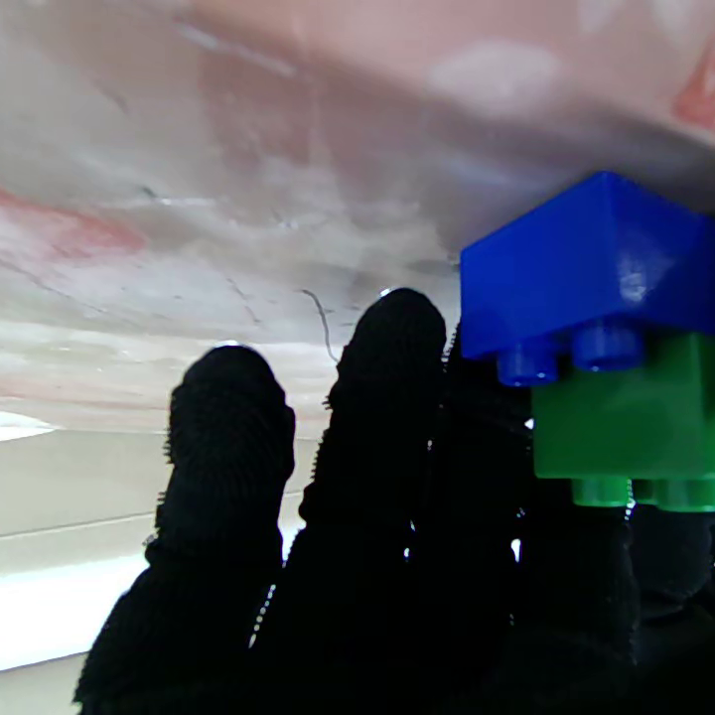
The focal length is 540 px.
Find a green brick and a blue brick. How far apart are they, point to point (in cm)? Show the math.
Green brick: at (669, 433), depth ≈ 7.2 cm
Blue brick: at (607, 269), depth ≈ 6.6 cm
Difference in the image plane ≈ 2.3 cm
Depth difference = 7.2 - 6.6 = 0.6 cm
Total distance = √(difference in the image plane² + depth difference²) = √(2.3² + 0.6²) = 2.4 cm
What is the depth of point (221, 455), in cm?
9.2
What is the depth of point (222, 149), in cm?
6.8
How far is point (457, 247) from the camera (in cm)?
9.2
